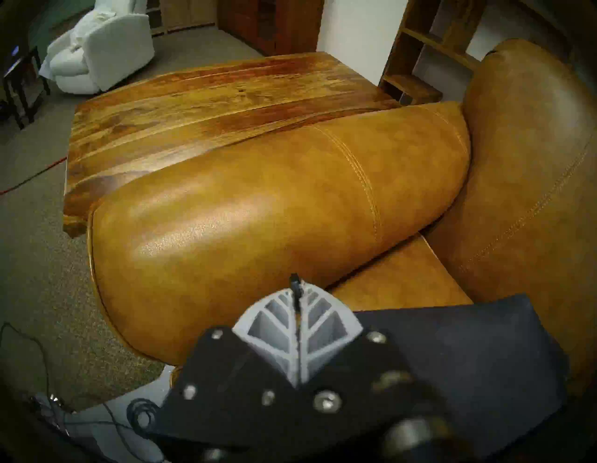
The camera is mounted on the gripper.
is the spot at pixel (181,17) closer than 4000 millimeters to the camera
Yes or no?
yes
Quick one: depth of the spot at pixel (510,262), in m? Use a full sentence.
Looking through the camera, the spot at pixel (510,262) is about 0.35 meters away.
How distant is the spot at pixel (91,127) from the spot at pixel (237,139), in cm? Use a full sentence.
The straight-line distance between the spot at pixel (237,139) and the spot at pixel (91,127) is 48 centimeters.
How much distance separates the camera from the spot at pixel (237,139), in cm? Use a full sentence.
Relative to the camera, the spot at pixel (237,139) sits at a depth of 62 centimeters.
